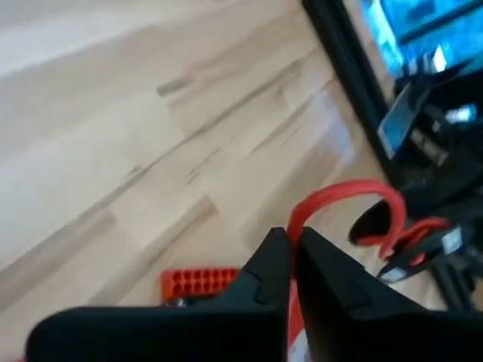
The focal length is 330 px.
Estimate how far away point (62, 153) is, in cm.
19.6
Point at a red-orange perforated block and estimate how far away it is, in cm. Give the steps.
Pixel: (185, 282)
Opposite edges: (199, 268), (201, 295)
Apparent span = √((201 - 199)² + (295 - 268)²) = 27 px
Real span ≈ 1.8 cm
Distance from the camera = focal length · real span / apparent span = 330 · 1.8 / 27 = 22.0 cm
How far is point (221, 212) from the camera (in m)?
0.272
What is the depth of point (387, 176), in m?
0.489
